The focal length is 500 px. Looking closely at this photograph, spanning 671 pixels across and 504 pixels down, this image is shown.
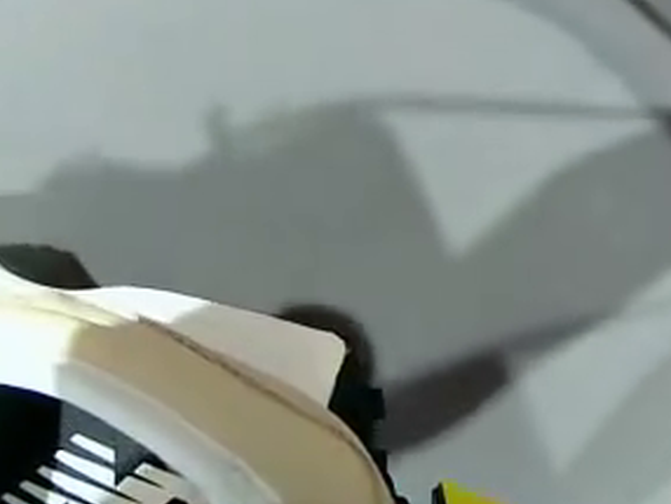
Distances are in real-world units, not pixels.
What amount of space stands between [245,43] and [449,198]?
0.151 metres

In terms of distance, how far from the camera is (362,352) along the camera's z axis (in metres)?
0.270

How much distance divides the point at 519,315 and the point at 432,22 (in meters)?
0.194

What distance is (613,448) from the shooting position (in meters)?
0.291

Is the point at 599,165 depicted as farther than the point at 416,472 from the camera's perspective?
Yes

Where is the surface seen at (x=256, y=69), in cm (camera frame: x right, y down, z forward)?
(-4.8, -10.5, 27.1)

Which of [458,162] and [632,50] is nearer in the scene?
[458,162]

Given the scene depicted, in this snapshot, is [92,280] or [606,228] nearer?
[92,280]

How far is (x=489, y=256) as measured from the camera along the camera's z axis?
11.21 inches

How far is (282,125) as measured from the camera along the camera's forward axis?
27.1 cm

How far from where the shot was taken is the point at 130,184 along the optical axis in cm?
25.6

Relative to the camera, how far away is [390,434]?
0.880 feet

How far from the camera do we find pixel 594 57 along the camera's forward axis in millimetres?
308

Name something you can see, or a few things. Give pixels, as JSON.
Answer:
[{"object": "insole", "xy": [90, 502]}]

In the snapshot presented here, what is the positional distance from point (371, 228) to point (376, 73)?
0.305 feet

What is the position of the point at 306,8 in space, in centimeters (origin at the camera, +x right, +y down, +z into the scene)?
(-2.3, -14.8, 27.7)

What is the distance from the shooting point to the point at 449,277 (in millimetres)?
280

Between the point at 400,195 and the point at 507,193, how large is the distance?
0.226ft
